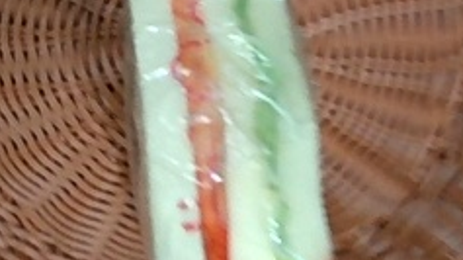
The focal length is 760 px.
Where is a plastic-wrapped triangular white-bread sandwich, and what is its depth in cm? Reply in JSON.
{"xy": [225, 124], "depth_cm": 20.7}
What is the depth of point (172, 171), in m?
0.202
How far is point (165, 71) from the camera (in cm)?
21.6
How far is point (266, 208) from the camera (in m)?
0.200
